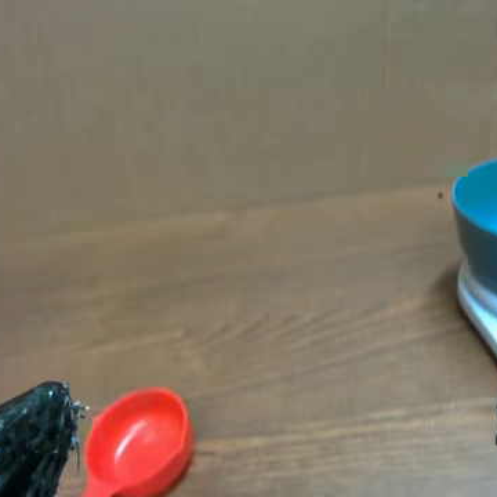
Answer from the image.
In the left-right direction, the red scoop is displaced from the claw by 10.1 cm left.
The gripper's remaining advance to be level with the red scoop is 13.4 cm.
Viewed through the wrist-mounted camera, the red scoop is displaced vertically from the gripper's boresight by 16.7 cm down.
